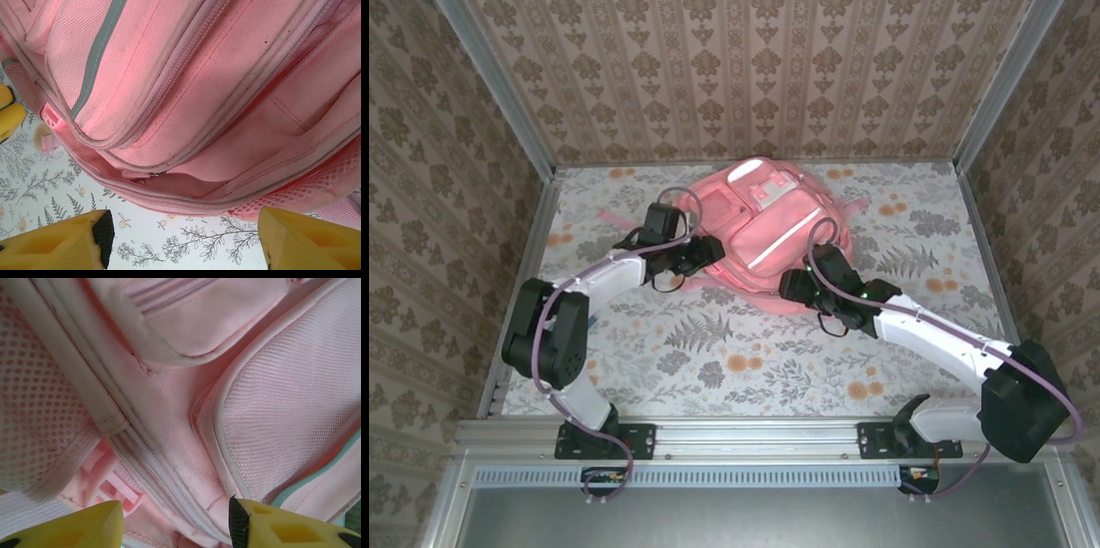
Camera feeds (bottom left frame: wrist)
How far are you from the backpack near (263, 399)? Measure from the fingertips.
8.1 cm
